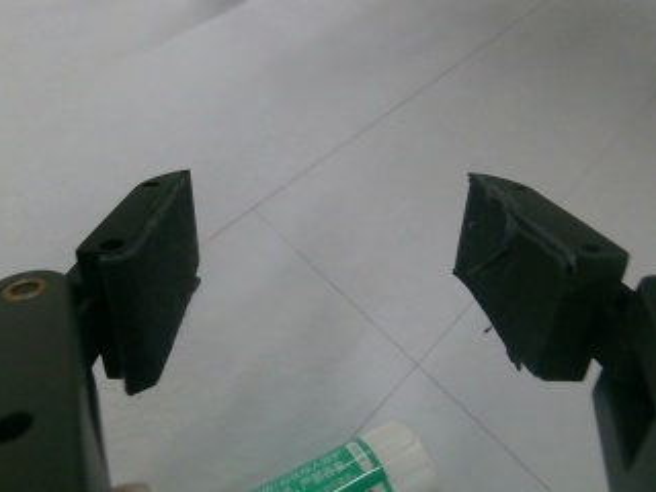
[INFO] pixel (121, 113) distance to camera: 210 mm
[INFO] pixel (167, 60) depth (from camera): 233 mm
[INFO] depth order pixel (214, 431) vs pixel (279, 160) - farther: Pixel (279, 160)
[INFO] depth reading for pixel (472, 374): 169 mm
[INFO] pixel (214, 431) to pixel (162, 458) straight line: 18 mm
